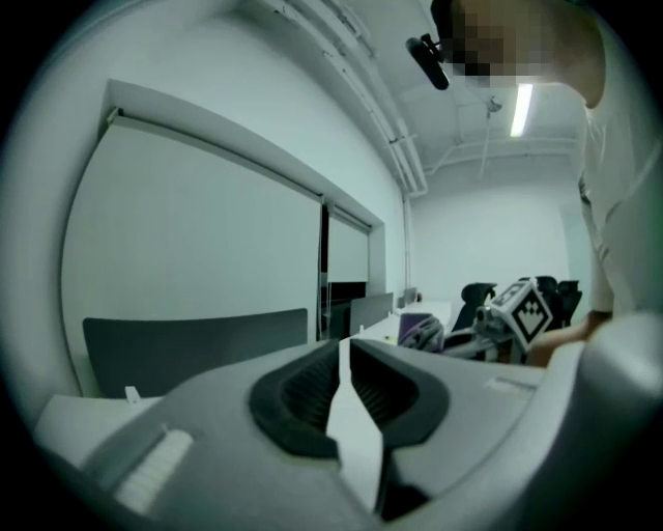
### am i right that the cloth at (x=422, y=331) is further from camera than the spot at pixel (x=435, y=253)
nope

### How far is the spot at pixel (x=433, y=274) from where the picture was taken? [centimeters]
256.2 cm

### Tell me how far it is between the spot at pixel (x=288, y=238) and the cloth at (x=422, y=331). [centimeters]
88.8 cm

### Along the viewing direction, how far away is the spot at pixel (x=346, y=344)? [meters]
0.873 m

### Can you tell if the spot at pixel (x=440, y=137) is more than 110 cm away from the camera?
yep

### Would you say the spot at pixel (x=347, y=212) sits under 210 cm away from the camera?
yep

